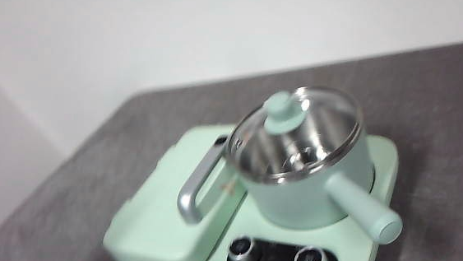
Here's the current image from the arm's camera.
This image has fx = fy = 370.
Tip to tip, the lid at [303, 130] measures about 14.9 cm.
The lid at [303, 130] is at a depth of 42.9 cm.
